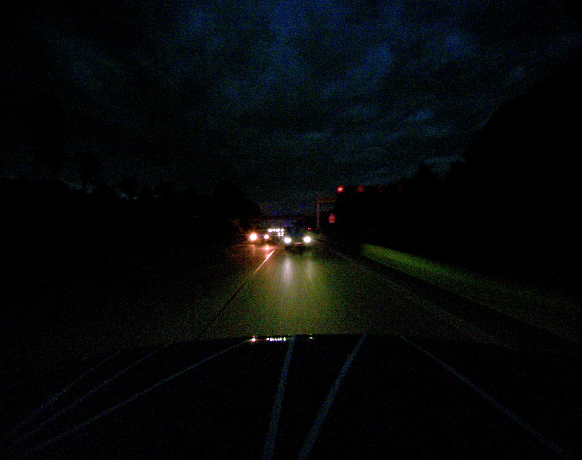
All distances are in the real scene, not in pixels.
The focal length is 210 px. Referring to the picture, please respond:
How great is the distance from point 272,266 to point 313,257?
2821mm

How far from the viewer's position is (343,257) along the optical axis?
10.8m

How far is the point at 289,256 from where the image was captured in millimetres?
12038

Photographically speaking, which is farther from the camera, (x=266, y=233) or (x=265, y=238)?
(x=266, y=233)

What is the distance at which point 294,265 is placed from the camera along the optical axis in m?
9.32

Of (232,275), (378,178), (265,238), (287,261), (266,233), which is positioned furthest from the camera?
(378,178)

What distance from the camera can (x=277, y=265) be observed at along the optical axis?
9.30 m

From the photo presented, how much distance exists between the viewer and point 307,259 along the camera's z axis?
1059 centimetres

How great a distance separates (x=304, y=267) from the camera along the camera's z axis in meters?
8.59

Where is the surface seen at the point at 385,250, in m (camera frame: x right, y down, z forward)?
(3.70, 0.79, 8.18)

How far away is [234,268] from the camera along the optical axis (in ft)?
29.7

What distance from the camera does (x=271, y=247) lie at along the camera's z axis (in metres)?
17.8

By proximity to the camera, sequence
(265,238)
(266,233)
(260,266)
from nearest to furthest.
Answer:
(260,266) < (265,238) < (266,233)

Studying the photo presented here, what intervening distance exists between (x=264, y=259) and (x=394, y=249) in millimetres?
6406

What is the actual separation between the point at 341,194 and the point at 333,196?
2.20 metres

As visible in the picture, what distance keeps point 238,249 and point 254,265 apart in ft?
26.1

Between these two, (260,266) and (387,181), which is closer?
(260,266)

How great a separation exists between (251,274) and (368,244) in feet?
19.0

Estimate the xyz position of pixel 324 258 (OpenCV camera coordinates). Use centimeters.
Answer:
(172, 144, 1081)

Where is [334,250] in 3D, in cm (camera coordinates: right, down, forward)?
(287, 136, 1374)

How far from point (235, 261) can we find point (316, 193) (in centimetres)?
3186

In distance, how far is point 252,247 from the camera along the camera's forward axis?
1869 centimetres

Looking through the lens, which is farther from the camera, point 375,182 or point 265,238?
point 375,182
